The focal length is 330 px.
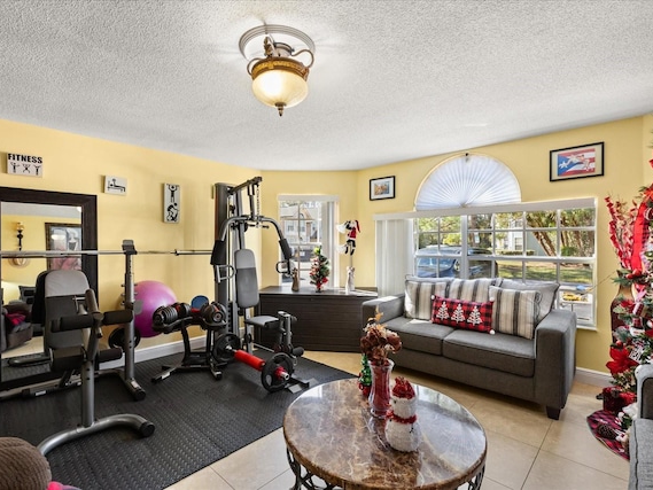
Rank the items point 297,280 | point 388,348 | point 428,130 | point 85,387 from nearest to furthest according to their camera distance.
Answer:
point 388,348 < point 85,387 < point 428,130 < point 297,280

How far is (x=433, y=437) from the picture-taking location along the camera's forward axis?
150cm

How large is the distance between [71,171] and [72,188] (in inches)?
6.6

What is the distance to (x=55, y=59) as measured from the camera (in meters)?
1.88

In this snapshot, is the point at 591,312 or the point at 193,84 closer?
the point at 193,84

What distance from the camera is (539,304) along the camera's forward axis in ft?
9.76

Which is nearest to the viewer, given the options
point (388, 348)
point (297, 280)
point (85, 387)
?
point (388, 348)

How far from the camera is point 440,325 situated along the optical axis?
3271 millimetres

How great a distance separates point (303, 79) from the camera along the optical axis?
180 cm

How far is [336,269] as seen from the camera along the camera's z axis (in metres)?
4.81

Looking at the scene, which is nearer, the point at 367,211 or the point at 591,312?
the point at 591,312

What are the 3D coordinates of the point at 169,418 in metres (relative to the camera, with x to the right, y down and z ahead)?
(-1.18, 1.30, 2.45)

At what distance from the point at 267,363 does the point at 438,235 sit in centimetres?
255

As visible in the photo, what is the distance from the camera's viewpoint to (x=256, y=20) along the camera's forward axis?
1.58 m

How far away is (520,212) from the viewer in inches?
138

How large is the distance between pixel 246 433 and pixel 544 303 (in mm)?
2742

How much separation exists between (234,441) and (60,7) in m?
2.57

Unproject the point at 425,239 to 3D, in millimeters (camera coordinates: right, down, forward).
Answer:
(1261, -72, 4237)

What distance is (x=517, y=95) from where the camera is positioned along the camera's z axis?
2.43 metres

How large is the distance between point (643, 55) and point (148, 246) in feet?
14.3

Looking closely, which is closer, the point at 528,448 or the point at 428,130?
the point at 528,448

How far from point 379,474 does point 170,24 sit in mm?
2210

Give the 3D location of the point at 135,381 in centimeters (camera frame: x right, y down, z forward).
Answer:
(-175, 126, 299)
